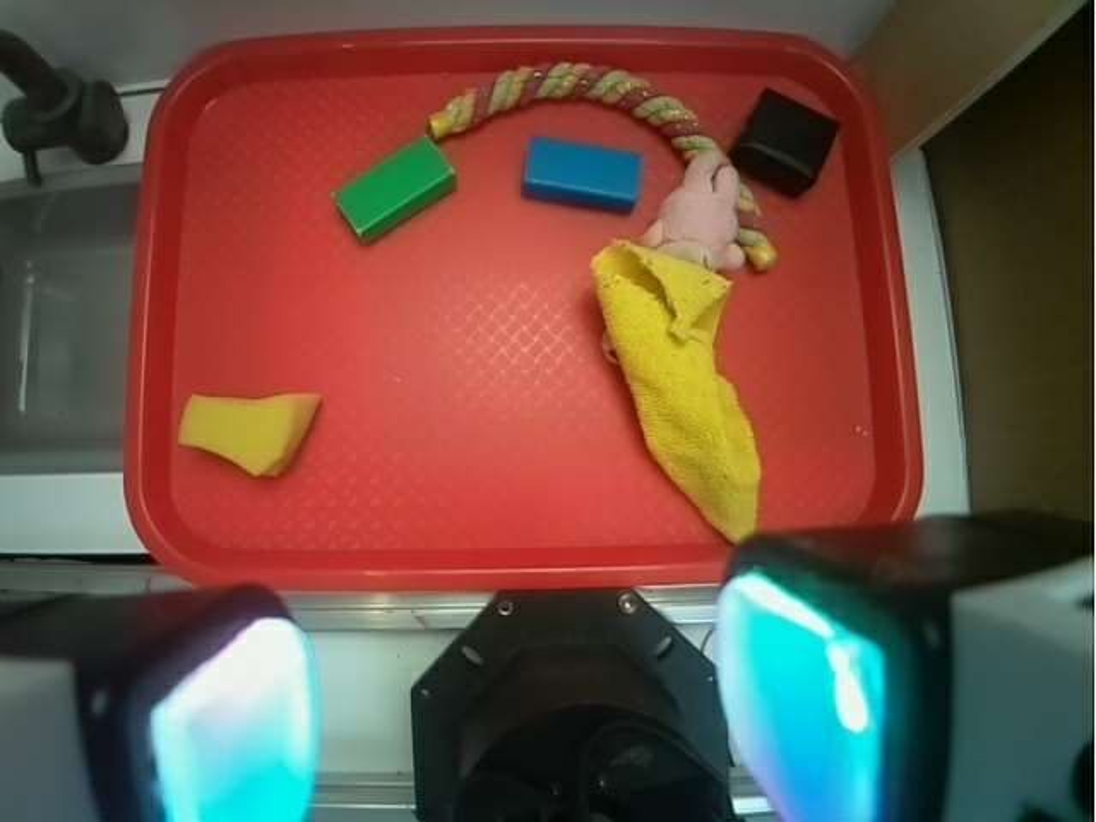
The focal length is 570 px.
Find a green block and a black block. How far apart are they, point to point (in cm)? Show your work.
Green block: pixel (396, 187), depth ≈ 29.3 cm
Black block: pixel (786, 141), depth ≈ 29.2 cm
Offset across the image ≈ 20.9 cm
Depth offset = 29.3 - 29.2 = 0.1 cm
Distance = √(offset across the image² + depth offset²) = √(20.9² + 0.1²) = 20.9 cm
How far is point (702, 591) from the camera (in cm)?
28.7
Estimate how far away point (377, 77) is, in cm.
30.8
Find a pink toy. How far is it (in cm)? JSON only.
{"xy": [701, 213], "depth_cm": 27.5}
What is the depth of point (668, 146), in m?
0.308
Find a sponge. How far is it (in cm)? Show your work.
Pixel: (250, 430)
Edges: (178, 435), (305, 435)
Size in the image = 305 - 178 = 127 px
True size ≈ 6.4 cm
Distance from the camera = focal length · true size / size in the image = 570 · 6.4 / 127 = 28.7 cm
